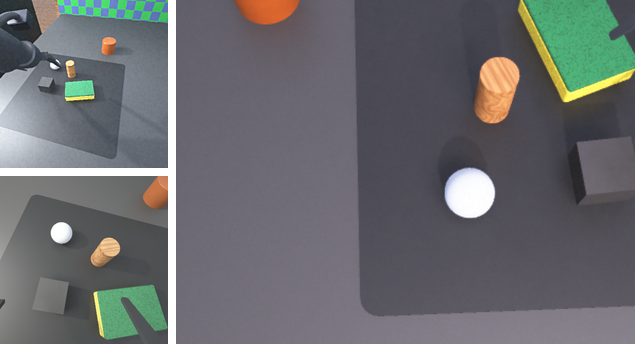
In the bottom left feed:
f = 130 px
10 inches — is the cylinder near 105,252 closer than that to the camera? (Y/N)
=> Y
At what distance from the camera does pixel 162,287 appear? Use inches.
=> approximately 10.7 inches
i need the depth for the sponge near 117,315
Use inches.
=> approximately 8.5 inches
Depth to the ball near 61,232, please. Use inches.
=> approximately 8.9 inches
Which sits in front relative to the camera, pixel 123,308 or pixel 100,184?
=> pixel 123,308
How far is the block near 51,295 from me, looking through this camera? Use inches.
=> approximately 7.8 inches
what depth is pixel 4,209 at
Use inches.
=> approximately 10.2 inches
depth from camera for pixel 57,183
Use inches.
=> approximately 11.9 inches
